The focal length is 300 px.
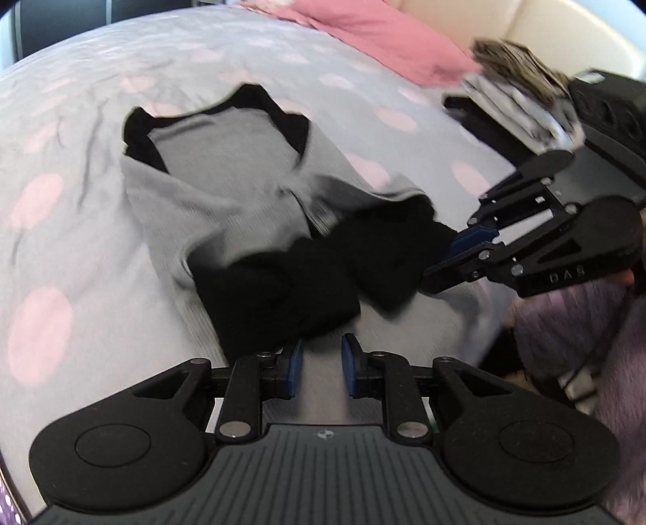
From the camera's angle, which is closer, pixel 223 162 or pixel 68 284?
pixel 68 284

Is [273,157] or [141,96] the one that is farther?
[141,96]

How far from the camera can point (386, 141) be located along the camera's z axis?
0.377 m

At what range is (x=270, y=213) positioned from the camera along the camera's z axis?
0.205 meters

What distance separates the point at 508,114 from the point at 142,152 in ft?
1.771

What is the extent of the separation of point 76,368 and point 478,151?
59.4 cm

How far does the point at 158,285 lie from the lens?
0.190 m

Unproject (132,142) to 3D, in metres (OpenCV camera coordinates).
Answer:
(-0.192, -0.125, 0.236)

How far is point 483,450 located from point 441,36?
1.100 m

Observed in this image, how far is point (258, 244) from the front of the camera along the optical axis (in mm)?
195

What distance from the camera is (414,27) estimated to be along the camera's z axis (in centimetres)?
70.7

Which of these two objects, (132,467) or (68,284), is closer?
(132,467)

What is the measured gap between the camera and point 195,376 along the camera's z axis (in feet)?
0.262

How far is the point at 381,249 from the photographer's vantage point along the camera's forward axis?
21.3 centimetres

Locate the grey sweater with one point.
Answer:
(226, 194)

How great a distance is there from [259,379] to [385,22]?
1.057m

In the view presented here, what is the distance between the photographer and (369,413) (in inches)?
6.45

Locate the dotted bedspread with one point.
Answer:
[53,225]

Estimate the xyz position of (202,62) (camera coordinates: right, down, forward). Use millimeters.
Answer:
(-236, -396, 446)
